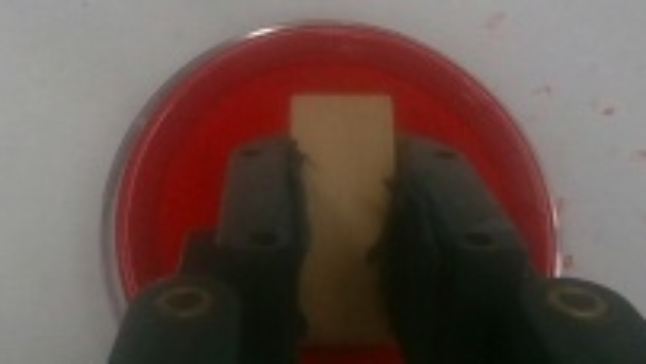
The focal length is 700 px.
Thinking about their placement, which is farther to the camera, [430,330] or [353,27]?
[353,27]

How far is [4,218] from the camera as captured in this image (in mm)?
126

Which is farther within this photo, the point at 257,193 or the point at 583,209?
the point at 583,209

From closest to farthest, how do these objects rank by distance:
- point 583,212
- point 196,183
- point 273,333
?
point 273,333, point 196,183, point 583,212

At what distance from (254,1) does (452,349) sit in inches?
3.66

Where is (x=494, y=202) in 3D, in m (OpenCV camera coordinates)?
(0.021, 0.003, 0.088)

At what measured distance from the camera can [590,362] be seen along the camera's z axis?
0.214ft

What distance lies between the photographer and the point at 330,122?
0.10m

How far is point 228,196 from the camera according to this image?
0.291 feet

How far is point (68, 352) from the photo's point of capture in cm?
12.1

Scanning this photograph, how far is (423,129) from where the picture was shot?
133 millimetres

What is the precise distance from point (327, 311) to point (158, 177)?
0.132 ft

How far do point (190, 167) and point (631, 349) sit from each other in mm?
77

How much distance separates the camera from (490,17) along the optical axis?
0.15 m

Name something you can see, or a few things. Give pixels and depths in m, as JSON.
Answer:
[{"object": "small tan block", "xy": [343, 212], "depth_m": 0.101}]

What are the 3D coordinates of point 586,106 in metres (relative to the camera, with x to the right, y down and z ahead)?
(0.056, -0.016, 0.151)

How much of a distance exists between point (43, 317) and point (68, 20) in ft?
0.20

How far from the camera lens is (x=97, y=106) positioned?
0.442 ft
